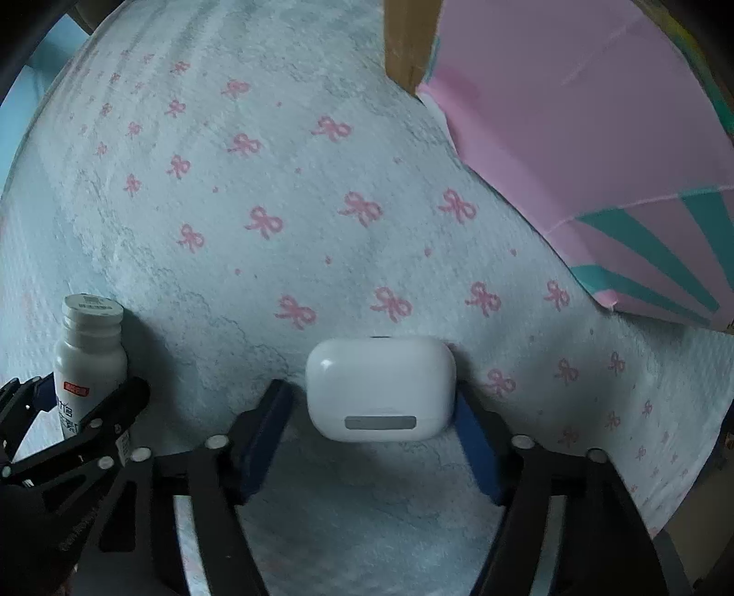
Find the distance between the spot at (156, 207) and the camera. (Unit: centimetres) 10.9cm
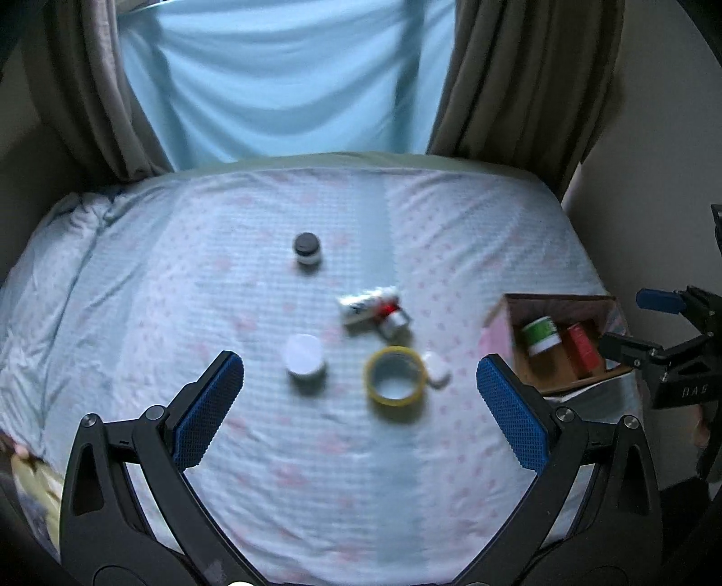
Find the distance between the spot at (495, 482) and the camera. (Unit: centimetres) 31.7cm
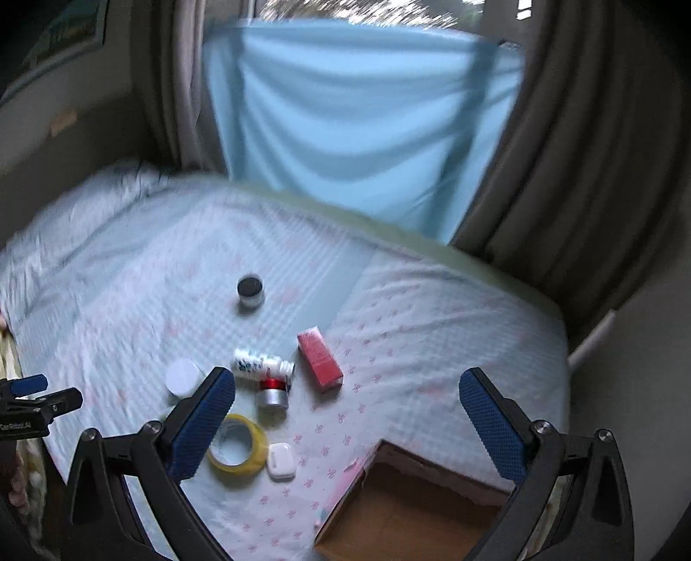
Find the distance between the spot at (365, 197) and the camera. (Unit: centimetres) 89.4cm
